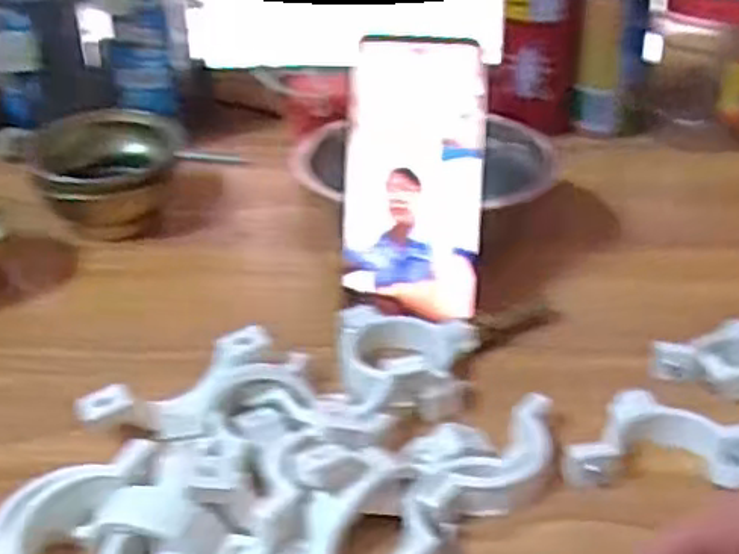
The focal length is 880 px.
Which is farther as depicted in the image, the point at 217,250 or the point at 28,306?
the point at 217,250

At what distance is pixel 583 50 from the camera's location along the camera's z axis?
2.368 ft

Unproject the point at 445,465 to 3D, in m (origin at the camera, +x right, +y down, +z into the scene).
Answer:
(0.034, 0.083, 0.386)

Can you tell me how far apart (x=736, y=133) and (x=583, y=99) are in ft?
0.442

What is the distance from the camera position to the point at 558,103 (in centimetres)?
73.3

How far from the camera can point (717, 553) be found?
0.678 ft

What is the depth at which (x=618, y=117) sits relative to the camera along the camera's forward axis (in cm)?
74.5

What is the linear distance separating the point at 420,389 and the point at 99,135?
1.081 feet

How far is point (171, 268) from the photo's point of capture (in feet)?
2.090

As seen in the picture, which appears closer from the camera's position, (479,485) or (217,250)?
(479,485)

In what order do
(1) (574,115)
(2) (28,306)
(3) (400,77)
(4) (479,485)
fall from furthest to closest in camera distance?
(1) (574,115) > (2) (28,306) > (3) (400,77) > (4) (479,485)

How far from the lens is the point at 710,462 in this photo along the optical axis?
386mm

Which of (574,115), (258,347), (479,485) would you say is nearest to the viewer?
(479,485)

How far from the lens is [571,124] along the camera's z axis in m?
0.746

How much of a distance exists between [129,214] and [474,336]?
11.35 inches

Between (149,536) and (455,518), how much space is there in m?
0.124

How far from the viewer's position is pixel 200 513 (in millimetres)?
353

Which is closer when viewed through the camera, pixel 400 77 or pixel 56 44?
pixel 400 77

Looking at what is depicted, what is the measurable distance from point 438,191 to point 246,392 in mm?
155

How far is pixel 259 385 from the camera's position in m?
0.426

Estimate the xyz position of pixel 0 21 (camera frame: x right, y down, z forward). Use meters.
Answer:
(-0.287, -0.199, 0.704)

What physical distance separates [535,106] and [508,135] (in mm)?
157

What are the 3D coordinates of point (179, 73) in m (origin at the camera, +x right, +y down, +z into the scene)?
(-0.156, -0.168, 0.735)
